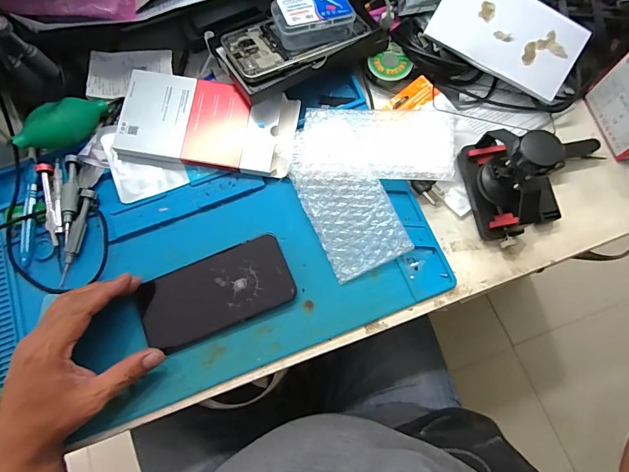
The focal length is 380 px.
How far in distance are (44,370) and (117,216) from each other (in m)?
0.176

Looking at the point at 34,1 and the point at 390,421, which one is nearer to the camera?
the point at 34,1

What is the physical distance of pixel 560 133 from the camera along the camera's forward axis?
468mm

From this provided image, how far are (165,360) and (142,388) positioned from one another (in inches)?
1.37

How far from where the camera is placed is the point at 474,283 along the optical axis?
0.410m

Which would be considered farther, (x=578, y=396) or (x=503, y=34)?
(x=578, y=396)

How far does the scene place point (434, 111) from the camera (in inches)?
17.14

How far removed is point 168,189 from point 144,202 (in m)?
0.031

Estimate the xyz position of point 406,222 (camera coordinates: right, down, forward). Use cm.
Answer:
(10.4, -1.5, 42.8)

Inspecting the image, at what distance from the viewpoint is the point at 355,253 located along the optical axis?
15.99 inches

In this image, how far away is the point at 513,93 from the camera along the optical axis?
0.467 meters

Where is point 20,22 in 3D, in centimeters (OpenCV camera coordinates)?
(-29.5, -21.4, 38.0)

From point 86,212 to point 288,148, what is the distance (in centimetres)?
24.2

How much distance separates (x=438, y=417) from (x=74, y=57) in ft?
2.166

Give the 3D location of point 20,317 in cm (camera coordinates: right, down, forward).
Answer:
(-32.4, 9.0, 41.6)

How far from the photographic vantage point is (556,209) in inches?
16.27

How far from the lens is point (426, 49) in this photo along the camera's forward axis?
0.454 metres

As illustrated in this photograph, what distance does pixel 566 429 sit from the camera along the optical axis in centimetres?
105.1

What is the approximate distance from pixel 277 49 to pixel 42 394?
1.335ft

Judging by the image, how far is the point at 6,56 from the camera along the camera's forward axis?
365 mm

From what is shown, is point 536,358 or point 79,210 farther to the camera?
point 536,358

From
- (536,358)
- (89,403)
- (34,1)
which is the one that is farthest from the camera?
(536,358)

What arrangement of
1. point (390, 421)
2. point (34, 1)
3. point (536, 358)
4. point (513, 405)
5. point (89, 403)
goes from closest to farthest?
point (89, 403) < point (34, 1) < point (390, 421) < point (513, 405) < point (536, 358)
